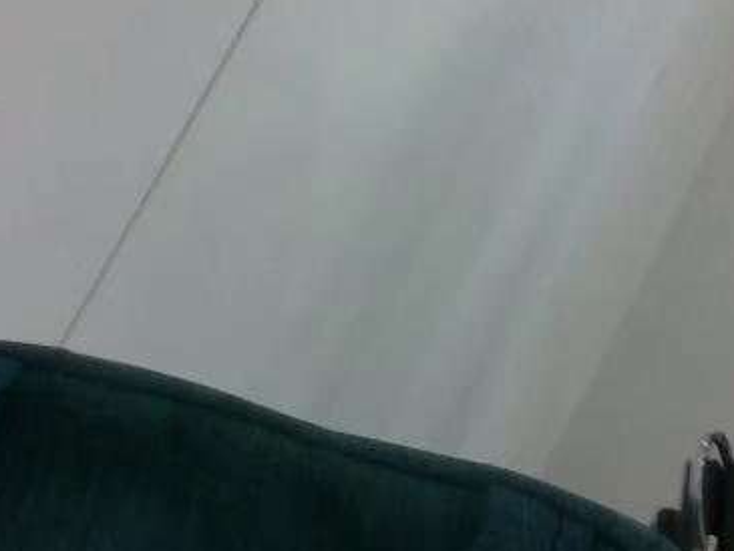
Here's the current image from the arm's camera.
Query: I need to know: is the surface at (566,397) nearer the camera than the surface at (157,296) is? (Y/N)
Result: N.
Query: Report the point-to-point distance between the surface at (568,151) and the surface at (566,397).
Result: 0.48 m.
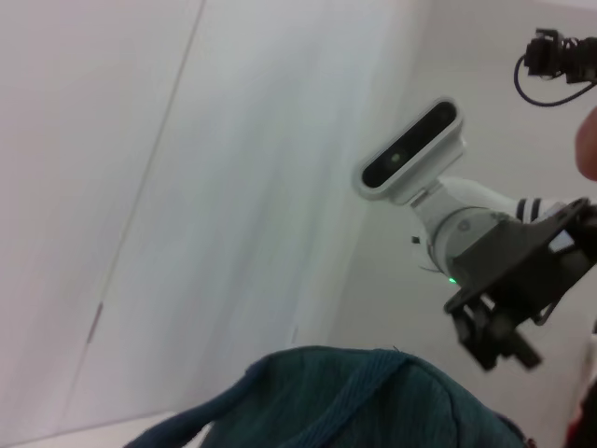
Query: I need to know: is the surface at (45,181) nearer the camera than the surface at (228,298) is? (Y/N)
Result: Y.
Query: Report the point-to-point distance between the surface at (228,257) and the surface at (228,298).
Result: 0.08 m.
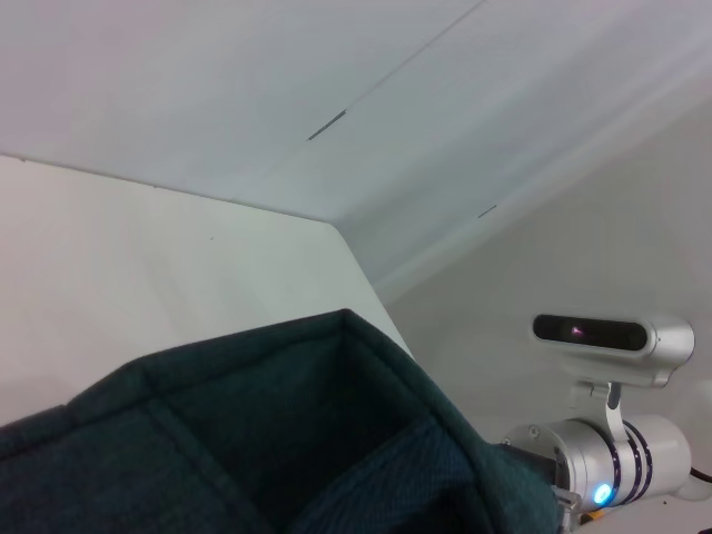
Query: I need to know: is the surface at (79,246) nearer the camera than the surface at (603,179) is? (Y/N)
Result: Y.
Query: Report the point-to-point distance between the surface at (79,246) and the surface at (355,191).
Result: 0.44 m.
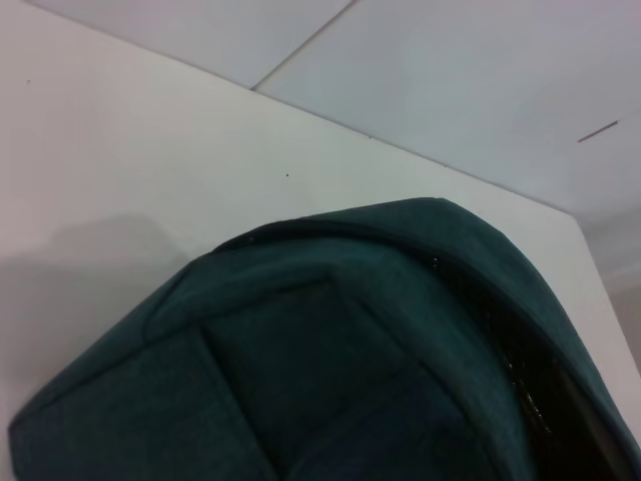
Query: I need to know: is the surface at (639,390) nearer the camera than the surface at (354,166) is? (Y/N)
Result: N.
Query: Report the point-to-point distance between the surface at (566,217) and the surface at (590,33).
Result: 0.45 m.
